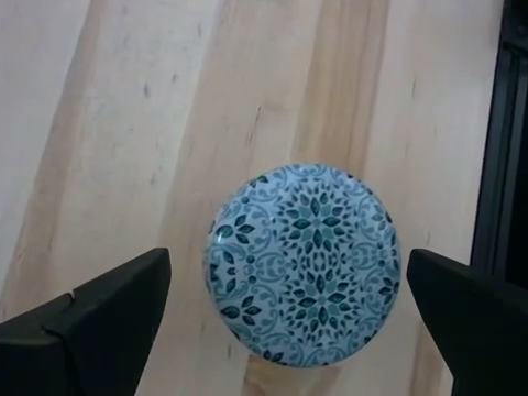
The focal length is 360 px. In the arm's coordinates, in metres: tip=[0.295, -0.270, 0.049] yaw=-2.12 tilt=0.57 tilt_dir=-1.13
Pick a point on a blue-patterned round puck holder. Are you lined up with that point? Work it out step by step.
Blue-patterned round puck holder: at (306, 264)
Spot straight below the gripper: (292, 263)
Offset right in the image ≈ -0.001 m
Offset up in the image ≈ 0.001 m
Image right, in the arm's axes = (cos(yaw), sin(yaw)) = (cos(-2.12), sin(-2.12)) = (-0.522, -0.853)
Image up, in the arm's axes = (-sin(yaw), cos(yaw)) = (0.853, -0.522)
Move = offset right * image right + offset up * image up = -0.001 * (-0.522, -0.853) + 0.001 * (0.853, -0.522) = (0.001, 0.000) m
New position = tip + move = (0.295, -0.270) + (0.001, 0.000) = (0.296, -0.270) m
Length of the move = sqrt(0.001^2 + 0.000^2) = 0.001 m
Lined up (within 0.02 m)? 0.001 < 0.02, so yes
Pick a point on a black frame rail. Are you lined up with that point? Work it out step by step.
Black frame rail: at (504, 144)
Spot straight below the gripper: (292, 263)
Offset right in the image ≈ 0.122 m
Offset up in the image ≈ 0.055 m
Image right, in the arm's axes = (cos(yaw), sin(yaw)) = (cos(-2.12), sin(-2.12)) = (-0.522, -0.853)
Image up, in the arm's axes = (-sin(yaw), cos(yaw)) = (0.853, -0.522)
Move = offset right * image right + offset up * image up = 0.122 * (-0.522, -0.853) + 0.055 * (0.853, -0.522) = (-0.017, -0.133) m
New position = tip + move = (0.295, -0.270) + (-0.017, -0.133) = (0.278, -0.403) m
Length of the move = sqrt((-0.017)^2 + (-0.133)^2) = 0.134 m
Lined up (within 0.02 m)? 0.134 >= 0.02, so no
